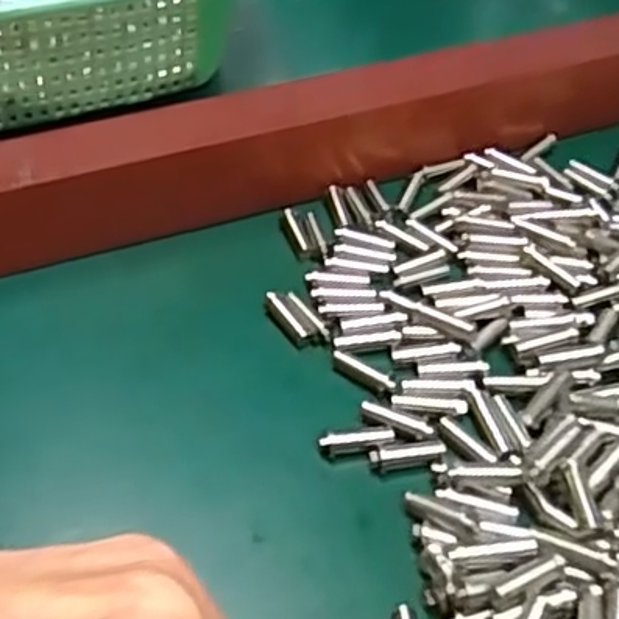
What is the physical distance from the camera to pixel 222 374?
0.282 m

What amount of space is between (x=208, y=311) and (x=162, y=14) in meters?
0.118

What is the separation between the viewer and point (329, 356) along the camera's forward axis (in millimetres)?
283

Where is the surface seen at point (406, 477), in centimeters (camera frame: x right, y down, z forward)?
(2.6, 4.4, 25.7)

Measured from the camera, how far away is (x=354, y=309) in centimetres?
29.2

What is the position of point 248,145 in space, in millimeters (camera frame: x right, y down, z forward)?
(-21, -56, 300)

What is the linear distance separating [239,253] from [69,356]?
0.069 meters

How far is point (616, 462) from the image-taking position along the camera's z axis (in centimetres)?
25.0

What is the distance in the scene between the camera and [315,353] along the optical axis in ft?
0.931

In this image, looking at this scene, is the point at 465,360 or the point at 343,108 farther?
the point at 343,108

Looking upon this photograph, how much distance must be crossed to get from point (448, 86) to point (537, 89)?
4.9 cm

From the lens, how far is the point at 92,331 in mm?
292

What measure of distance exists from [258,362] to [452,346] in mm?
60

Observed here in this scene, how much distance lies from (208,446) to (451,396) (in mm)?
72

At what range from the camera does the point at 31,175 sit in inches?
10.88

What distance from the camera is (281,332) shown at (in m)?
0.290

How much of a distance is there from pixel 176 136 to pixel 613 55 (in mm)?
176

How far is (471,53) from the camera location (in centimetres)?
33.4

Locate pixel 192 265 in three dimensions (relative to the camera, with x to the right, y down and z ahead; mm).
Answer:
(-41, -16, 310)
